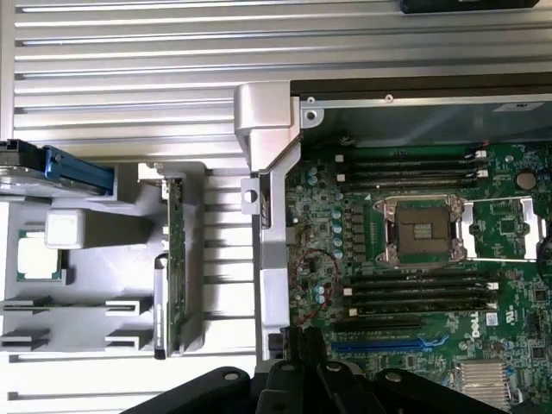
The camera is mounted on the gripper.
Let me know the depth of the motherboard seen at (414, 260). Around 355 millimetres.
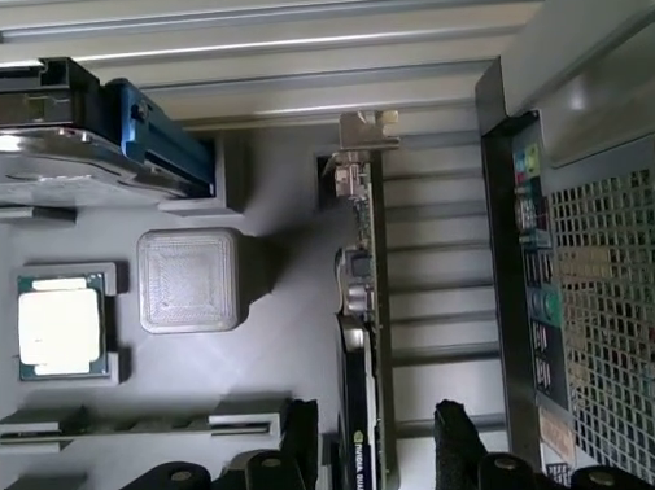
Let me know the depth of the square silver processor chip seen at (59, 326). Around 269 millimetres.
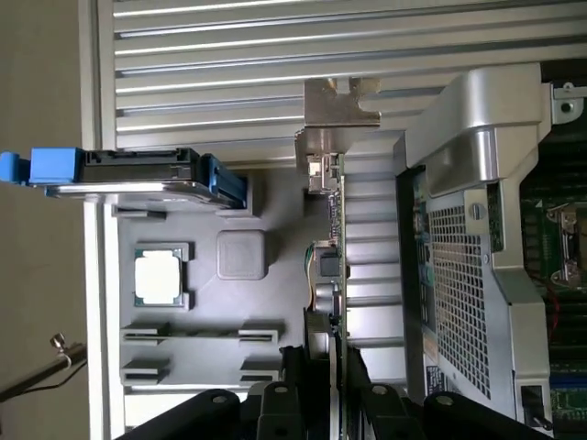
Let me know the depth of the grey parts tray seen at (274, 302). Around 350 millimetres.
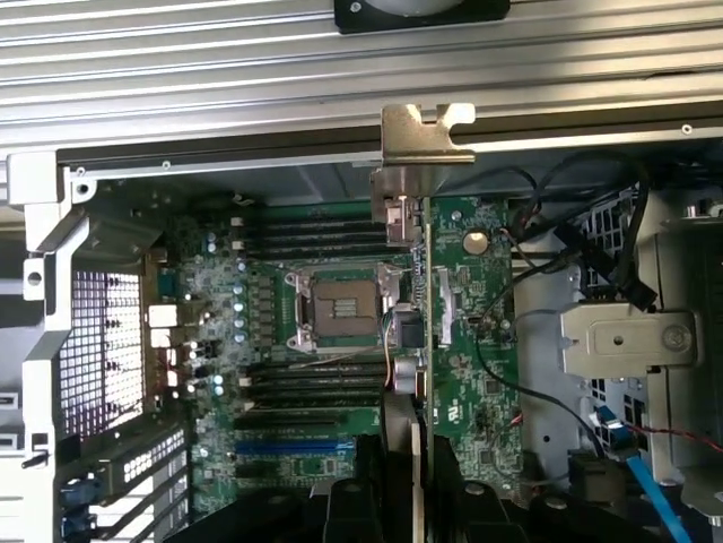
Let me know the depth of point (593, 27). Around 397 millimetres.
